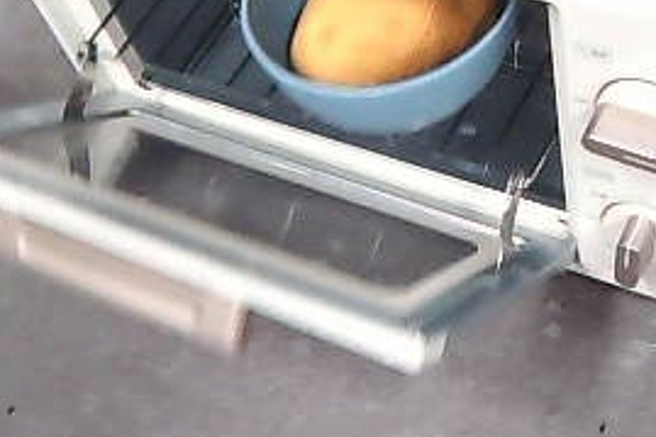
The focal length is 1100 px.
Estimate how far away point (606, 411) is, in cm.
50.4
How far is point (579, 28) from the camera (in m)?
0.375
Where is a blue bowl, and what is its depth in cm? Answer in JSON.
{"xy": [388, 108], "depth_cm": 45.6}
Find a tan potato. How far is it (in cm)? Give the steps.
Pixel: (379, 23)
Endpoints: (302, 13), (467, 48)
Size in the image = √((467 - 302)² + (48 - 13)²) = 169 px
Actual size ≈ 7.2 cm
Distance = focal length · actual size / size in the image = 1100 · 7.2 / 169 = 46.9 cm
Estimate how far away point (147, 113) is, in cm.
61.5
